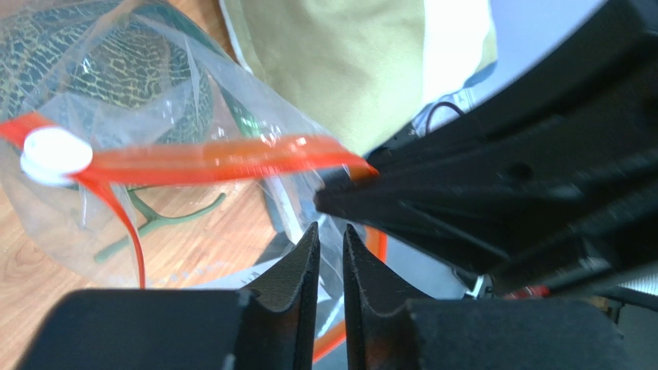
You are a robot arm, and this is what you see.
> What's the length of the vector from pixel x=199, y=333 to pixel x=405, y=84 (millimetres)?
I'd say 318 mm.
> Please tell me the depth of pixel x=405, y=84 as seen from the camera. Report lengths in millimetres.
Maybe 317 mm.
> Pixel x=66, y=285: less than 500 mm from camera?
yes
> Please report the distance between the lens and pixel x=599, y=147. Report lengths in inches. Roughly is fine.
Approximately 3 in.
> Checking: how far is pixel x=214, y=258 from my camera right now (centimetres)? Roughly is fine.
Somewhere near 35 cm.
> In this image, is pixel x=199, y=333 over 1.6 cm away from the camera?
yes
